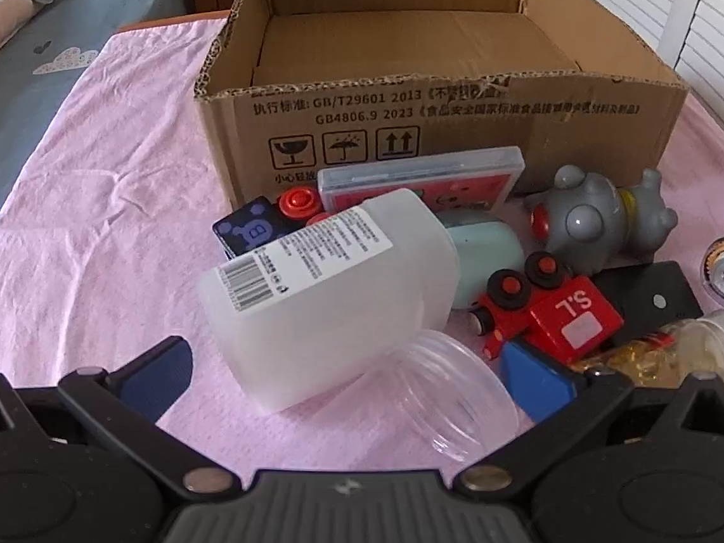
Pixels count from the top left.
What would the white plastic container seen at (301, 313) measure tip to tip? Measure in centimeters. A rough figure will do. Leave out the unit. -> 8
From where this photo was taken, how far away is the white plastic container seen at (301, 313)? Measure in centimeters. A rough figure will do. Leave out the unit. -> 14
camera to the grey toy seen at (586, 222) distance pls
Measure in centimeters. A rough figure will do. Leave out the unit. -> 20
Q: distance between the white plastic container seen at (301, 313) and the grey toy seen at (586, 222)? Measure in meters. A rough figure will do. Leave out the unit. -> 0.14
